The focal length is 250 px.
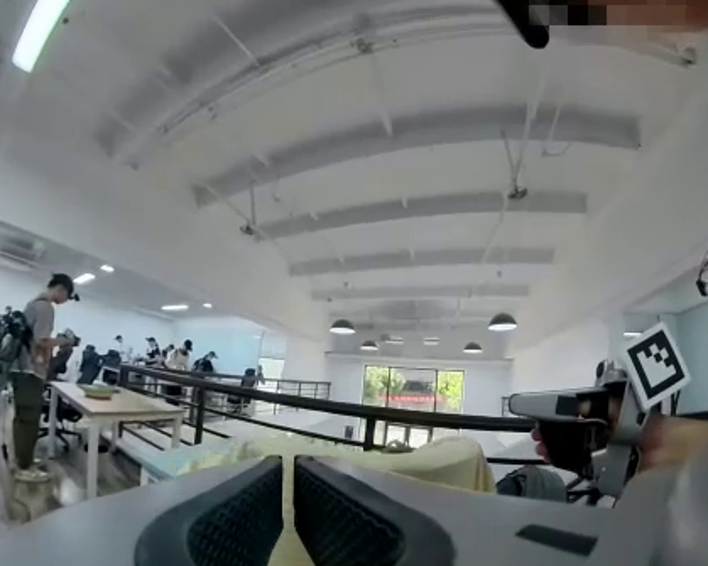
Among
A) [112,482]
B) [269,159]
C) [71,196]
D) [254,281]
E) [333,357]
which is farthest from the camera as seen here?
[333,357]

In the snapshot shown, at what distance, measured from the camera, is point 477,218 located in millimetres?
4169

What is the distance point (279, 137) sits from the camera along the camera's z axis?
2.676 metres

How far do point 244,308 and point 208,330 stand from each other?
1783 mm

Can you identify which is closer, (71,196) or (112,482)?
(112,482)

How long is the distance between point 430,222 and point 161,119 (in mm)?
3927

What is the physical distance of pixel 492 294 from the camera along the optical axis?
577.7 cm

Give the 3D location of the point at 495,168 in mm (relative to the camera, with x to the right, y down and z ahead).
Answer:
(1861, -1499, 3227)

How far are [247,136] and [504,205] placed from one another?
2857 mm

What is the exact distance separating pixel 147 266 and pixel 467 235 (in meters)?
4.987

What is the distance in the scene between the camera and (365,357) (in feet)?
21.311

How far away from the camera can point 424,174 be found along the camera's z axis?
346.4cm

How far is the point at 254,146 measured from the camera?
2.719 m

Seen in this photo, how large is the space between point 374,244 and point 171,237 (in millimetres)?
3526

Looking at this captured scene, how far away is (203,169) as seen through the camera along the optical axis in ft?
9.513

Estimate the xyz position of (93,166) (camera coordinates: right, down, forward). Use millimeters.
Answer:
(-2712, -1495, 1851)

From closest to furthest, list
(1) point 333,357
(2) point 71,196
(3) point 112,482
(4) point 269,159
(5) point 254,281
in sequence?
1. (3) point 112,482
2. (2) point 71,196
3. (4) point 269,159
4. (5) point 254,281
5. (1) point 333,357

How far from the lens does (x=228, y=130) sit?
2.445 metres

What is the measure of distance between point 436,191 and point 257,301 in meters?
3.548

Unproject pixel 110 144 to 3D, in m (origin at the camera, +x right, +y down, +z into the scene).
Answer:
(-2.620, -1.802, 1.999)

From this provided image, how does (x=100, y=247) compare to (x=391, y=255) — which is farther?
(x=391, y=255)

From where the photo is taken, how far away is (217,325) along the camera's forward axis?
526.8 cm
